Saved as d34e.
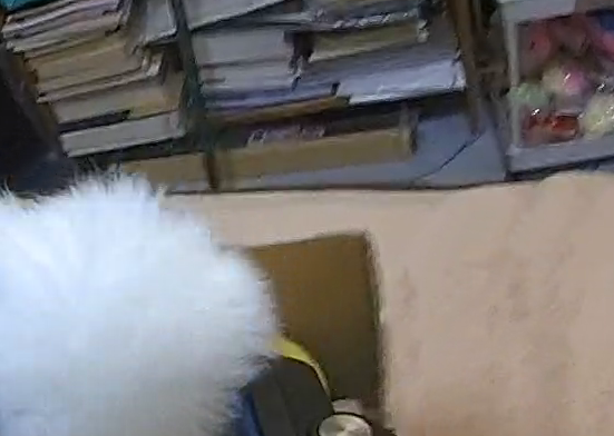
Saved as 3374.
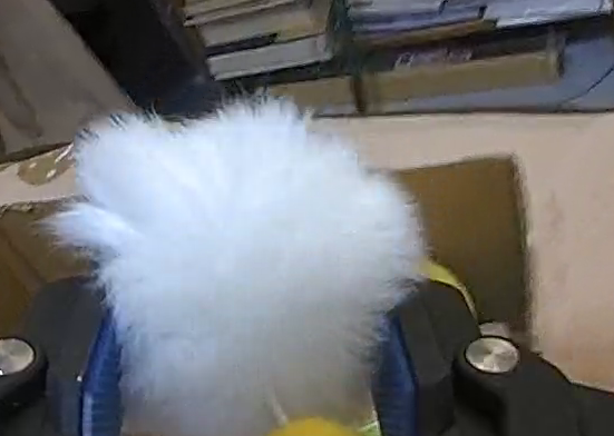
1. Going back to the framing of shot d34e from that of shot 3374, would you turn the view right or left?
Right
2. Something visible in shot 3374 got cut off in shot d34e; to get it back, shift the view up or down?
Down
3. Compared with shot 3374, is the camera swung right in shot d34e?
Yes
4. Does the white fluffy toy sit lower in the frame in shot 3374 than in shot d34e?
No
